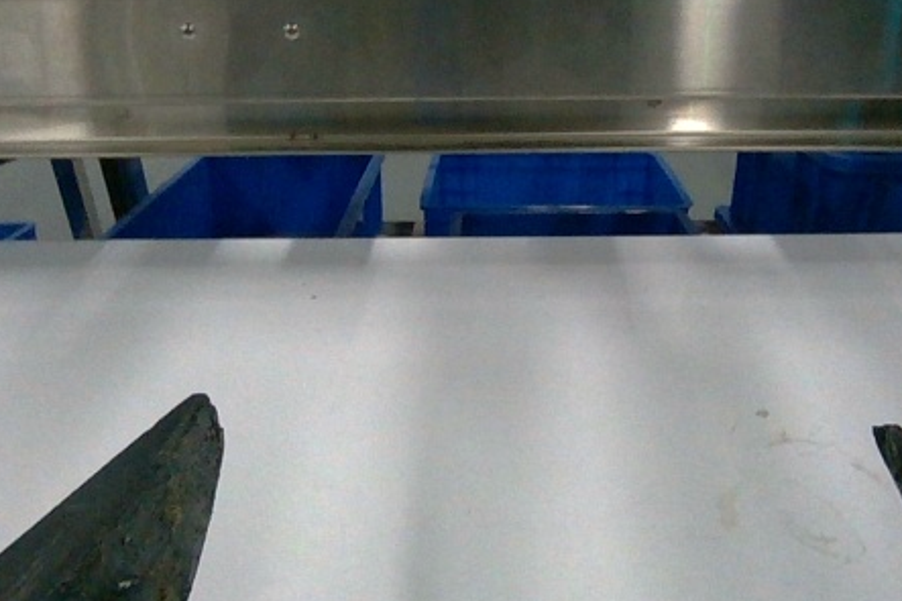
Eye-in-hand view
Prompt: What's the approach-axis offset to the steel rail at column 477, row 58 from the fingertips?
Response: 37.3 cm.

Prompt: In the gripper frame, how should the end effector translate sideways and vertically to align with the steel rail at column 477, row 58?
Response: Left: 1.5 cm, down: 7.7 cm.

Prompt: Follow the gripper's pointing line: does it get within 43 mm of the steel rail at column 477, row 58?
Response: No.

